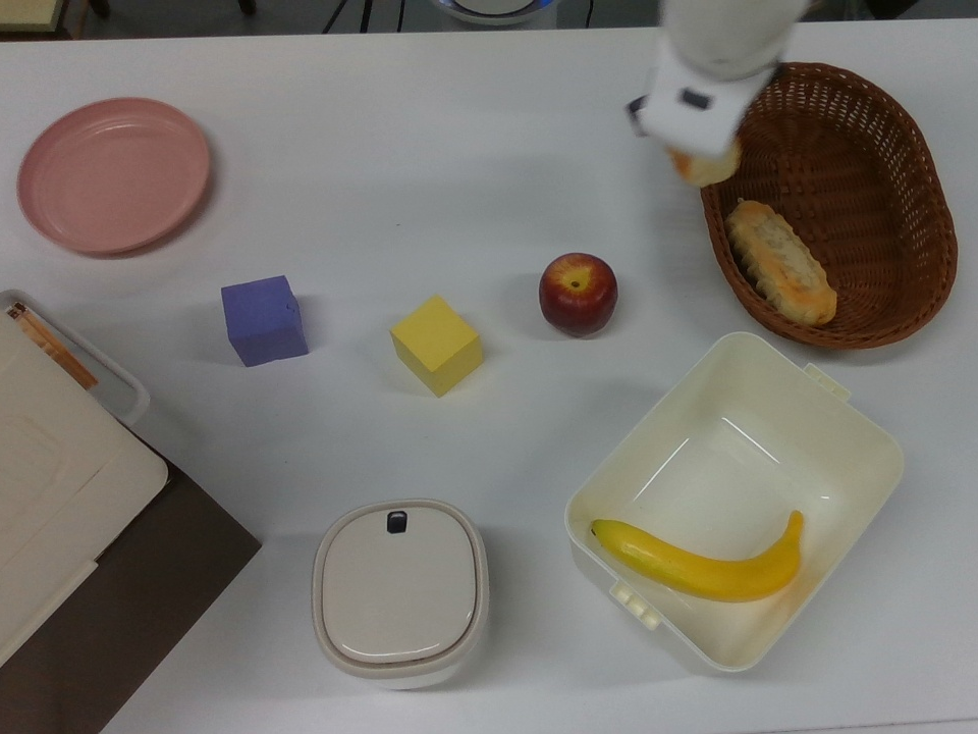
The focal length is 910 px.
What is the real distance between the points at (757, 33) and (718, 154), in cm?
10.0
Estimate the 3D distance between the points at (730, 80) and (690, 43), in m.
0.040
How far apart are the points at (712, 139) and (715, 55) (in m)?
0.058
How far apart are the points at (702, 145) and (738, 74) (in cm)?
5.0
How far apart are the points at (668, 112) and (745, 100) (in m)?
0.051
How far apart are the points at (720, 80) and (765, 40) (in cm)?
6.0
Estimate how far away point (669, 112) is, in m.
0.609
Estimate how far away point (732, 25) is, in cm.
52.1
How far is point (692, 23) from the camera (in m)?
0.543
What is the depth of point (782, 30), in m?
0.534
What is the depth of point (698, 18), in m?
0.532
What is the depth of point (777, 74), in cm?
73.0
